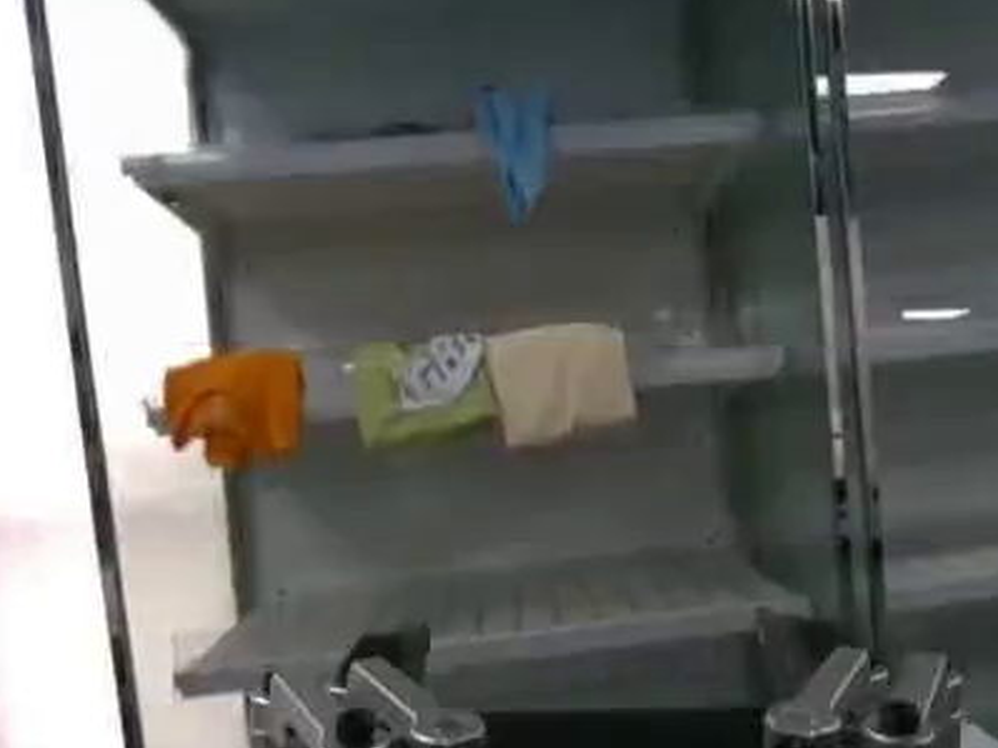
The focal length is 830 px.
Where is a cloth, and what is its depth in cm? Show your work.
Position in the image: (561, 371)
Edges: (497, 394), (629, 368)
Size in the image = sqrt((629 - 497)^2 + (394 - 368)^2) = 135 px
Real size ≈ 18.9 cm
Depth = focal length * real size / size in the image = 830 * 18.9 / 135 = 116.2 cm
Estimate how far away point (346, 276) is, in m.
1.525
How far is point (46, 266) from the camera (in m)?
1.684
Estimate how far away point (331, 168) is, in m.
1.172
